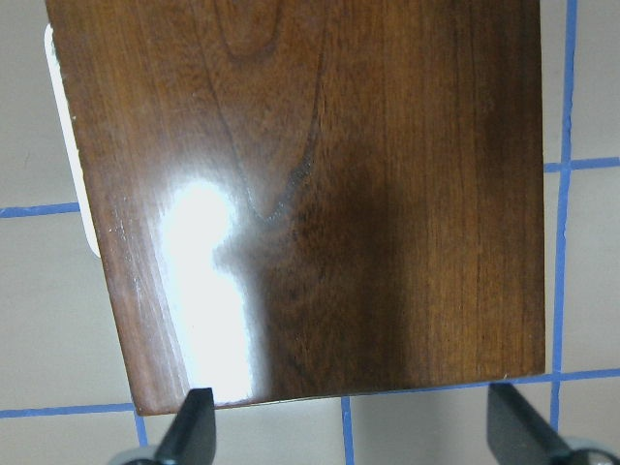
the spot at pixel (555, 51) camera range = 44 cm
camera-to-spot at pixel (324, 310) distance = 27 cm
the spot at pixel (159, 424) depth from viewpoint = 53 cm
